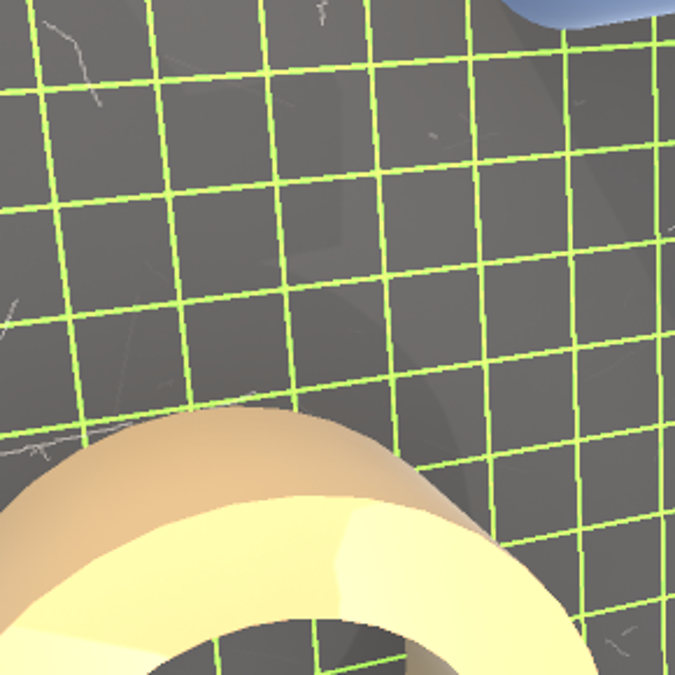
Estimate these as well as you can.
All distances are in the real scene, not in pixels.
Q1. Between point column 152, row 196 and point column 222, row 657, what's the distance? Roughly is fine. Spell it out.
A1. Nine centimetres.

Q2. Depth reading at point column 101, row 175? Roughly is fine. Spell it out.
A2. Eighteen centimetres.

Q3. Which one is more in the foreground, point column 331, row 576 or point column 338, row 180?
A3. Point column 331, row 576.

